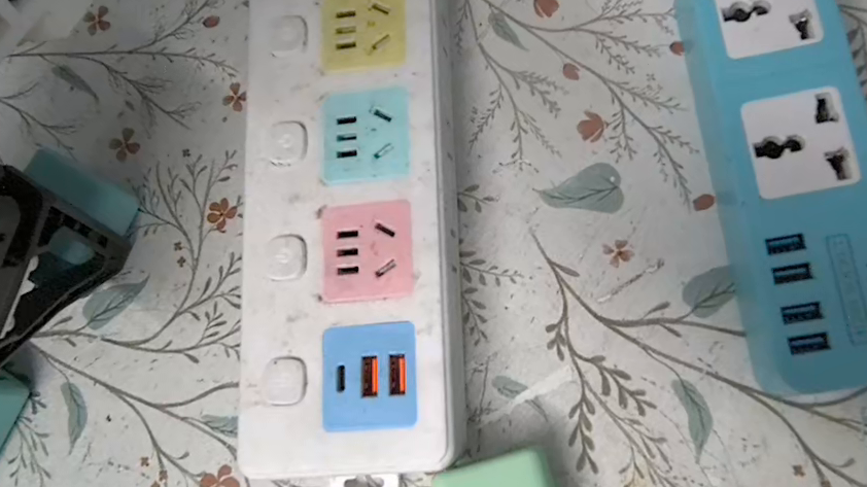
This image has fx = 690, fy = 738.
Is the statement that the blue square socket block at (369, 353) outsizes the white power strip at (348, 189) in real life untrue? yes
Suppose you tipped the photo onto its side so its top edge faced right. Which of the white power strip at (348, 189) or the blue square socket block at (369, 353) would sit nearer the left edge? the blue square socket block
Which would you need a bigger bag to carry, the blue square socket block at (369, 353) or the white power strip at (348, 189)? the white power strip
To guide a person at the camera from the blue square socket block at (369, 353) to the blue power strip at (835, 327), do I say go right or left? right
